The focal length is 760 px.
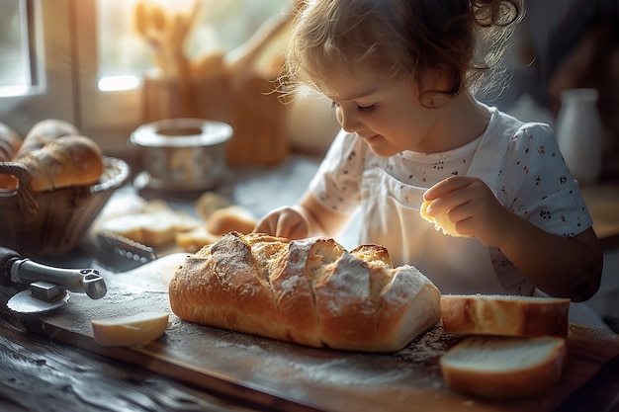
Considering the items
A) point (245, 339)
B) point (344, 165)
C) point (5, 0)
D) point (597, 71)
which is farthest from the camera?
point (597, 71)

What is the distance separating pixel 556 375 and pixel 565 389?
0.05 feet

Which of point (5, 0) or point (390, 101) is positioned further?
point (5, 0)

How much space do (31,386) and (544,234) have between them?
0.69m

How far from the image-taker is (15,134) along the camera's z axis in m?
1.51

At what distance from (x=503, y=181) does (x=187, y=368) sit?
564 mm

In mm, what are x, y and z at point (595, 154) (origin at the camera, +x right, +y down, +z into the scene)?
(706, -127, 1876)

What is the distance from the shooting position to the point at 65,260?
1359mm

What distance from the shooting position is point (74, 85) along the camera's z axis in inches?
74.4

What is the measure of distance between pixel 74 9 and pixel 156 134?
0.36 metres

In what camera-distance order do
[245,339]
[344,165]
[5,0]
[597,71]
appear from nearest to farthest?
1. [245,339]
2. [344,165]
3. [5,0]
4. [597,71]

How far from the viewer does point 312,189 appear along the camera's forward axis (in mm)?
1392

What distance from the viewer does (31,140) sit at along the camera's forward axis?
4.62ft

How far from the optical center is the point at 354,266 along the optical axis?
0.91 m

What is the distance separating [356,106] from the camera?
3.38 feet

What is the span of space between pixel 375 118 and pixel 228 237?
26 cm

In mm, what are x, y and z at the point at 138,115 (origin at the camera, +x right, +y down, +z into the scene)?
(-457, -244, 2039)

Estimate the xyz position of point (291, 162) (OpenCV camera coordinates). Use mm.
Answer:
(-50, -120, 2098)

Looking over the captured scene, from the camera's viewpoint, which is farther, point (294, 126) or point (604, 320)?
point (294, 126)

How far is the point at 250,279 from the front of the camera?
3.09 feet

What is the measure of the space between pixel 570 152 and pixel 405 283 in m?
1.13

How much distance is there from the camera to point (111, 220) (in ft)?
4.97

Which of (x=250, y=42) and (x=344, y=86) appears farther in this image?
(x=250, y=42)
